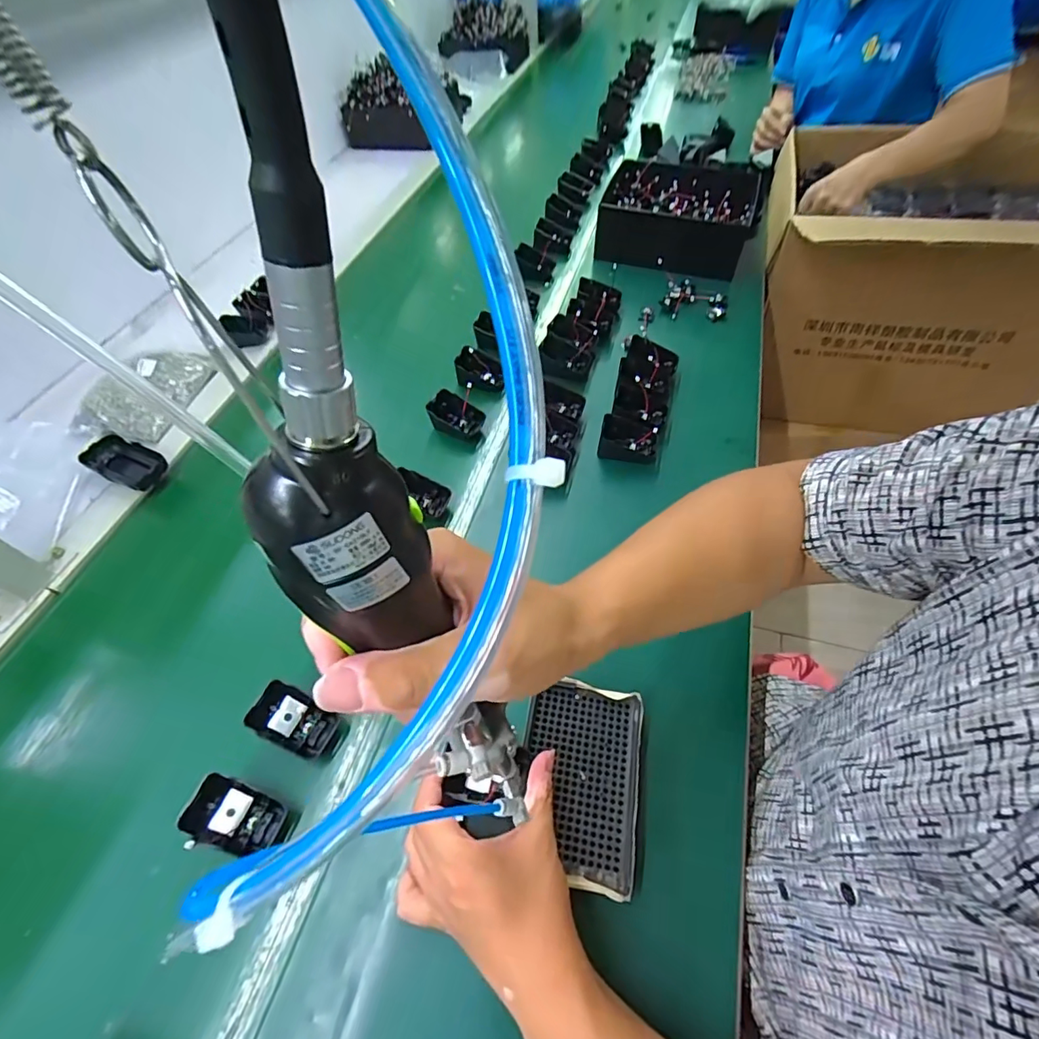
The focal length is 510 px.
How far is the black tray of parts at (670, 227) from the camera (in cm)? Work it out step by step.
Edges: (597, 220), (759, 220)
Real size ≈ 27.5 cm
Size in the image = 759 - 597 = 162 px
Depth = focal length × real size / size in the image = 510 × 27.5 / 162 = 86.6 cm
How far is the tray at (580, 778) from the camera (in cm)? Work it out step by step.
Edges: (586, 683), (576, 890)
Real size ≈ 16.3 cm
Size in the image = √((586 - 576)² + (890 - 683)²) = 207 px
Depth = focal length × real size / size in the image = 510 × 16.3 / 207 = 40.2 cm
